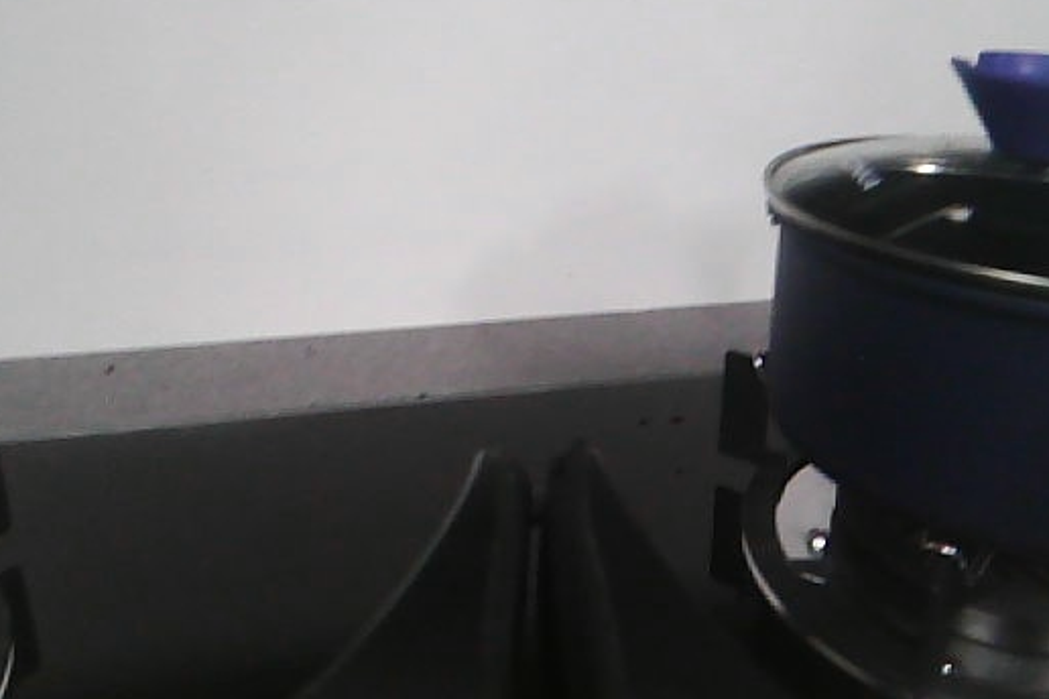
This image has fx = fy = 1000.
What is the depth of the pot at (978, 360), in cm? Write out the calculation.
Actual span ≈ 14.2 cm
Opposite edges: (976, 64), (976, 541)
Apparent span = 541 − 64 = 477 px
Distance = focal length × actual span ÷ apparent span = 1000 × 14.2 ÷ 477 = 29.8 cm
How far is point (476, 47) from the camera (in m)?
0.533
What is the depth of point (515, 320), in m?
0.589
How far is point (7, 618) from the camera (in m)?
0.334
